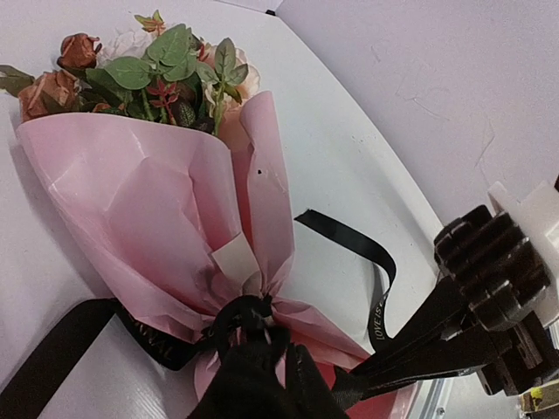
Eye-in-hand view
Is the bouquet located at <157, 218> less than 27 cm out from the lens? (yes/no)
yes
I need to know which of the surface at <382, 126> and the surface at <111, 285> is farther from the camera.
the surface at <382, 126>
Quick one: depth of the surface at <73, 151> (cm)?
14.2 cm
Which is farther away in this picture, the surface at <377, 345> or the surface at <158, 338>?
the surface at <377, 345>
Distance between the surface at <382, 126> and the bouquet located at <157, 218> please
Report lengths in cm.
62.7 cm
